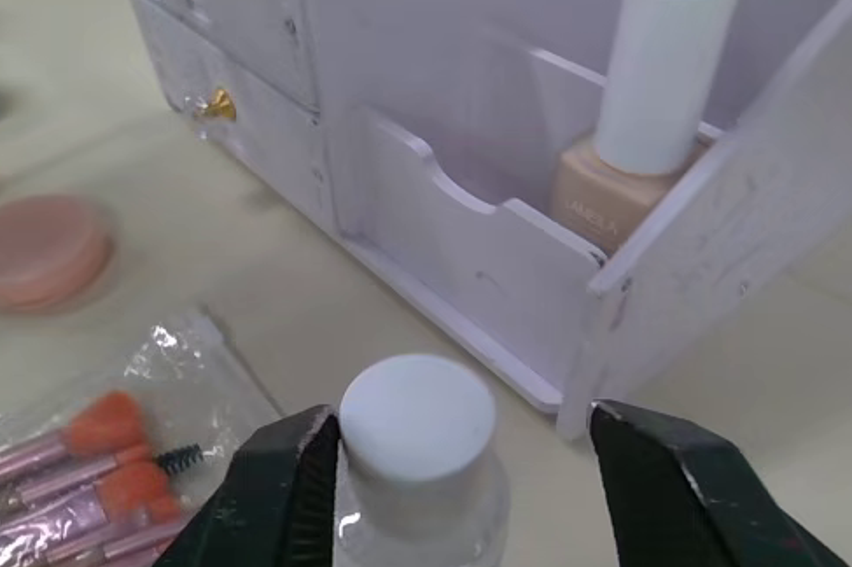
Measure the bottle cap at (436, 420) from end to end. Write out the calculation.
Real size ≈ 2.1 cm
Edges: (340, 420), (495, 420)
Size in pixels = 495 - 340 = 155 px
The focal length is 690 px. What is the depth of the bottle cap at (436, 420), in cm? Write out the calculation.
Depth = focal length * real size / size in pixels = 690 * 2.1 / 155 = 9.3 cm
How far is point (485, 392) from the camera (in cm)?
9.4
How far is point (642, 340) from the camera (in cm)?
19.8
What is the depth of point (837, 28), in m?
0.15
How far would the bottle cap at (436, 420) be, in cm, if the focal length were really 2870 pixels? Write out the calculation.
Depth = focal length * real size / size in pixels = 2870 * 2.1 / 155 = 38.9 cm
